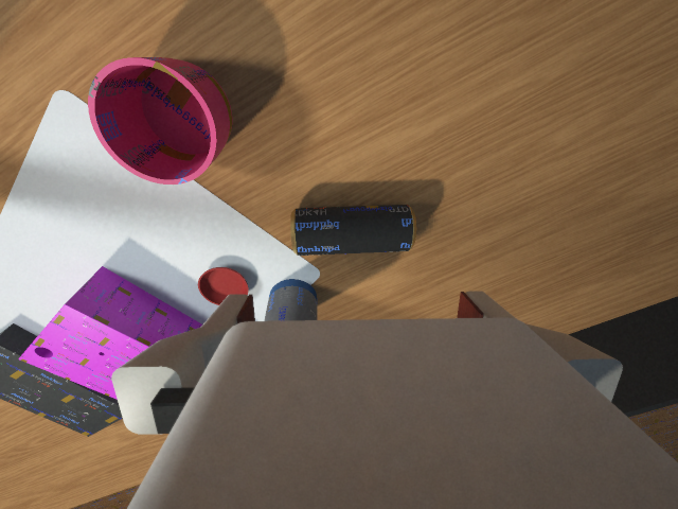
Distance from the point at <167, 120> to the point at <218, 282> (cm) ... 19.9
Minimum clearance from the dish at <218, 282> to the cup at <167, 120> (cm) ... 12.9
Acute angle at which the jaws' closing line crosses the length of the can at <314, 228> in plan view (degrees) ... 1
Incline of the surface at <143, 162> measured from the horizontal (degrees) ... 89
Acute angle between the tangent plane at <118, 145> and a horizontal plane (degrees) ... 89
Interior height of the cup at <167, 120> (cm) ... 6.9
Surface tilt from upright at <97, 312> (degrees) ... 0
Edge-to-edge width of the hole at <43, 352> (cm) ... 1.9
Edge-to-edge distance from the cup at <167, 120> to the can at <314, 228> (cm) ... 9.1
